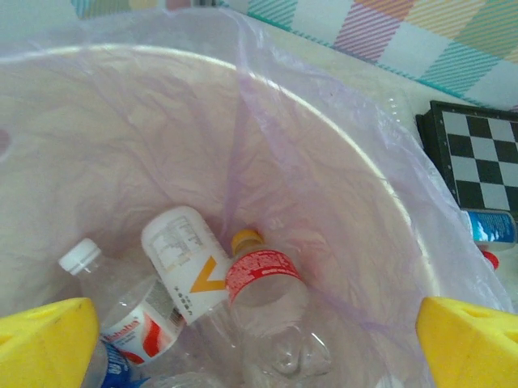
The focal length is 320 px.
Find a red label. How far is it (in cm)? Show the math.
Position in the image: (257, 264)
Endpoints: (226, 282), (291, 260)
Span in the image = sqrt((291 - 226)**2 + (282 - 260)**2) = 69 px
Real span ~ 5.4 cm
Depth = focal length * real span / span in the image = 320 * 5.4 / 69 = 25.0 cm
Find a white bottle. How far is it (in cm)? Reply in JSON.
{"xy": [191, 263], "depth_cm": 28.8}
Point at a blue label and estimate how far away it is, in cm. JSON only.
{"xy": [495, 226], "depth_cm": 42.6}
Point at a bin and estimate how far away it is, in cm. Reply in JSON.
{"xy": [137, 115], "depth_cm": 19.7}
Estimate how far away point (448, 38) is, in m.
0.514
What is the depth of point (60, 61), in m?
0.151
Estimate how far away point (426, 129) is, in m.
0.515
